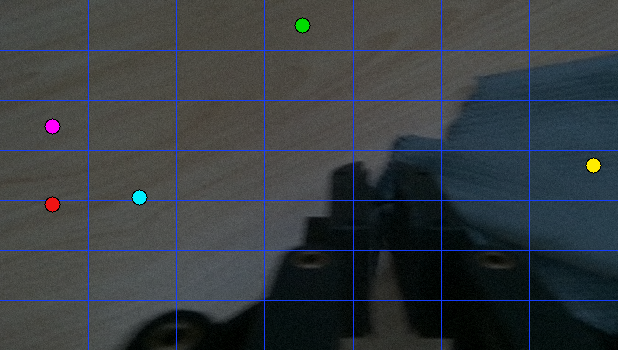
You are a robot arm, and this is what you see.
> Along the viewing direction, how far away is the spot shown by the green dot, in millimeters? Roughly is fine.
208 millimetres
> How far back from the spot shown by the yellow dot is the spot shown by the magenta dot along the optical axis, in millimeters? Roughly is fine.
40 millimetres
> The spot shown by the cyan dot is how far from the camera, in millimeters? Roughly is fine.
163 millimetres
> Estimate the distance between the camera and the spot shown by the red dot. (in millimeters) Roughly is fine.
166 millimetres
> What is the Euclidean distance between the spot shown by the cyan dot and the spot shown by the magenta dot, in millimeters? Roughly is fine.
61 millimetres
